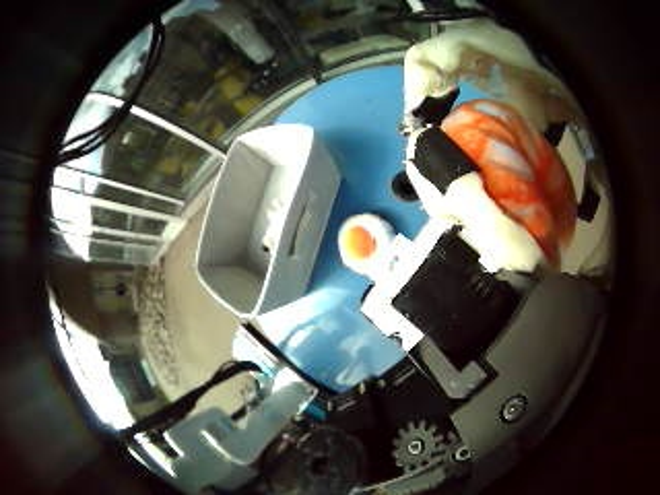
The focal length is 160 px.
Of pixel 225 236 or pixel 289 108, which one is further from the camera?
pixel 289 108

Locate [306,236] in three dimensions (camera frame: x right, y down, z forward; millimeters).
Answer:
(-44, -14, 295)

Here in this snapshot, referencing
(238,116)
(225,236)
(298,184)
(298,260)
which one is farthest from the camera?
(238,116)

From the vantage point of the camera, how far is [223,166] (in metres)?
0.30

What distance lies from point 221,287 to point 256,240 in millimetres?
170

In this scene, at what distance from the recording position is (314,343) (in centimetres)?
35.2

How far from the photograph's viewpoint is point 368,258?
10.47 inches

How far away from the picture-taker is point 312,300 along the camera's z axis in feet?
1.19

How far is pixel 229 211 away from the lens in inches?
13.87

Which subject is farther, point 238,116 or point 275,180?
point 238,116

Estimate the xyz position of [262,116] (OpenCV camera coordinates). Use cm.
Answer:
(-68.6, -131.8, 125.7)

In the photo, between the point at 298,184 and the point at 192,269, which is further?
the point at 192,269

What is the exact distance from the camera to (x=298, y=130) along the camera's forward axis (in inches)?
9.26

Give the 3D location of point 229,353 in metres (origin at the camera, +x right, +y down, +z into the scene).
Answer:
(-1.261, 1.398, 1.509)

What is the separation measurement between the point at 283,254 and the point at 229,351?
2189 mm

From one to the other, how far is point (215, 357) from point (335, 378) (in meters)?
2.52

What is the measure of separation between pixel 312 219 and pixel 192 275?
2686mm

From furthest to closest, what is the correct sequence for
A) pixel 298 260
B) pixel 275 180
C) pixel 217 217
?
pixel 275 180
pixel 217 217
pixel 298 260

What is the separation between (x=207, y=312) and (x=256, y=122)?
2.44 meters

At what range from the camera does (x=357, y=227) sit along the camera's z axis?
10.99 inches

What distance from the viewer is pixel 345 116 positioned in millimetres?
377

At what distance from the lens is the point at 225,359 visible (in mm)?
1539

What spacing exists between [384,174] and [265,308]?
14.21 inches
